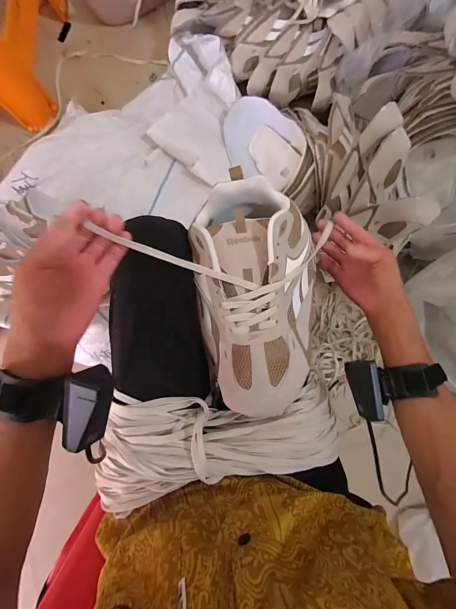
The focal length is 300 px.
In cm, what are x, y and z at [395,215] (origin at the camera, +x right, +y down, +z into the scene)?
(29.9, -15.8, 53.2)

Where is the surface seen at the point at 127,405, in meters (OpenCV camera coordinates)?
(-0.115, 0.116, 0.344)

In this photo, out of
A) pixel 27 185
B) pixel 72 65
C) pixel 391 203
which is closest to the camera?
pixel 391 203

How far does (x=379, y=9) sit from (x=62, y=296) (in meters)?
0.776

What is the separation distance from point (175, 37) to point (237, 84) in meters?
0.171

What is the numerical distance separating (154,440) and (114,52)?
3.163 feet

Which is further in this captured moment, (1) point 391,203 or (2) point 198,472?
(1) point 391,203

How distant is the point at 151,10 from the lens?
76.0 centimetres

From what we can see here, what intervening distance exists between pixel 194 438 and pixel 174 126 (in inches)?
25.29

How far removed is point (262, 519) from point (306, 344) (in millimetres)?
184

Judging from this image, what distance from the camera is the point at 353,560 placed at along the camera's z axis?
9.98 inches

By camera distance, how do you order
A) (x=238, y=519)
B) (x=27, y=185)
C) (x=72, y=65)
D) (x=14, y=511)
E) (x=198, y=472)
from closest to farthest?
(x=14, y=511) < (x=238, y=519) < (x=198, y=472) < (x=27, y=185) < (x=72, y=65)

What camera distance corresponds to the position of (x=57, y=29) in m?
0.758

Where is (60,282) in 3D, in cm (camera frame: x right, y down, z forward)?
(-13.7, -1.8, 24.3)

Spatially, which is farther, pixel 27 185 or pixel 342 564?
pixel 27 185

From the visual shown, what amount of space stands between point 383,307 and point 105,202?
0.584m

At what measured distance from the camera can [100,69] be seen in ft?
2.579

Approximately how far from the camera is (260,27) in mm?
668

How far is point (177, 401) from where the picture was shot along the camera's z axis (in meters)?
0.350

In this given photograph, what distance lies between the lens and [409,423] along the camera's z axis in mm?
330

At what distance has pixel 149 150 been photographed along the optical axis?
2.282 feet

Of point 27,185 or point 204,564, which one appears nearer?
point 204,564

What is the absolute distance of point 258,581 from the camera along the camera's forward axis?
0.758 ft
